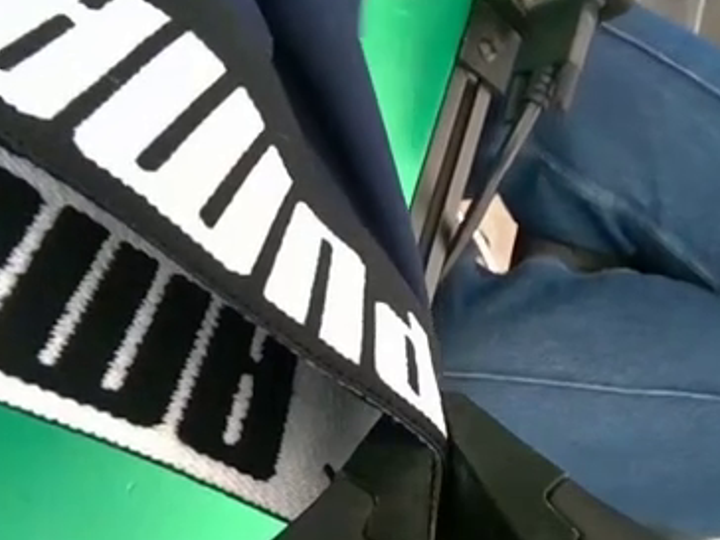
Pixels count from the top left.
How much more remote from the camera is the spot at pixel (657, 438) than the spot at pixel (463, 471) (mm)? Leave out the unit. 358
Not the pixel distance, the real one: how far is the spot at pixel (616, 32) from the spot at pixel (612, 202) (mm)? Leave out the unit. 124
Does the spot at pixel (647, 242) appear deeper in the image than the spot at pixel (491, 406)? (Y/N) Y
